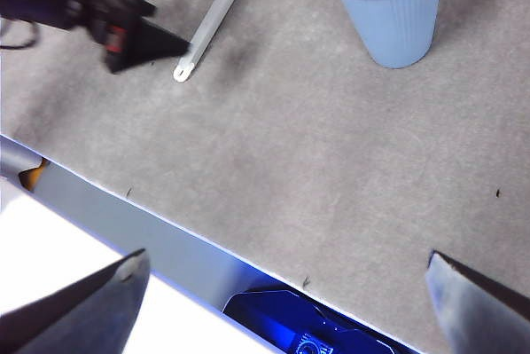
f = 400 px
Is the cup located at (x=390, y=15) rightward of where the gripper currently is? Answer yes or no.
Yes
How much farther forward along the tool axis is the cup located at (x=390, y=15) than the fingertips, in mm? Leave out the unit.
189
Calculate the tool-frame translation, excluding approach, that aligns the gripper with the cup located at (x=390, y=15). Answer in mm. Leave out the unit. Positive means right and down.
[70, -80]
